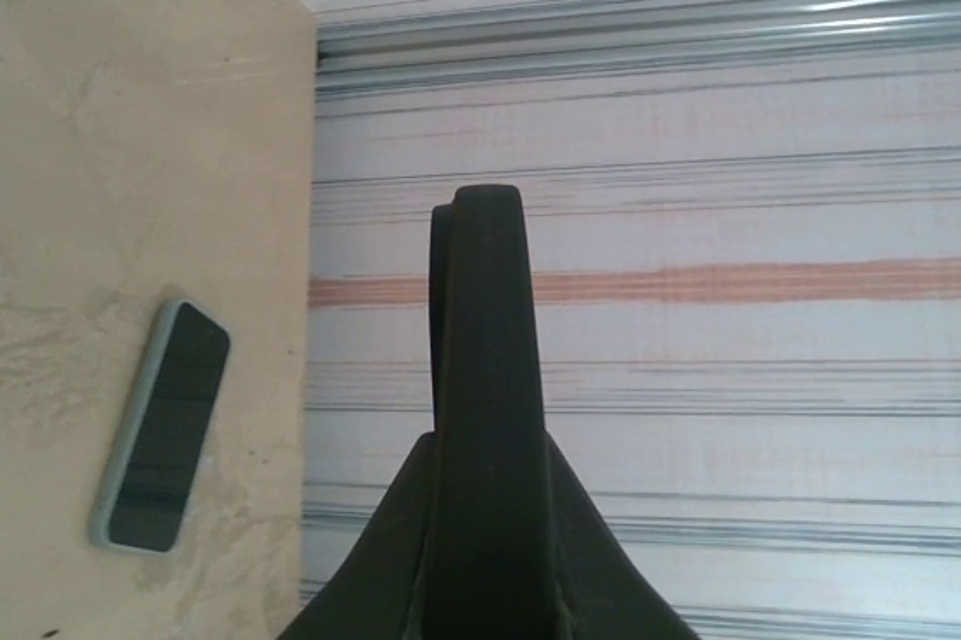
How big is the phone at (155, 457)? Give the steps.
Actual span ≈ 14.8 cm
Opposite edges: (127, 549), (201, 310)
Apparent span = √((201 - 127)² + (549 - 310)²) = 250 px
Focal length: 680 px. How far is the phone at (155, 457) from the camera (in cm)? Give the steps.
Distance from the camera = focal length × actual span / apparent span = 680 × 14.8 / 250 = 40.3 cm
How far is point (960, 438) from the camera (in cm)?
57.9
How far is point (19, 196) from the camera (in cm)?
33.1
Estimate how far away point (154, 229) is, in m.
0.43
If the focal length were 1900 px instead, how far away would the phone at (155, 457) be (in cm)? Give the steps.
Distance from the camera = focal length × actual span / apparent span = 1900 × 14.8 / 250 = 112.5 cm
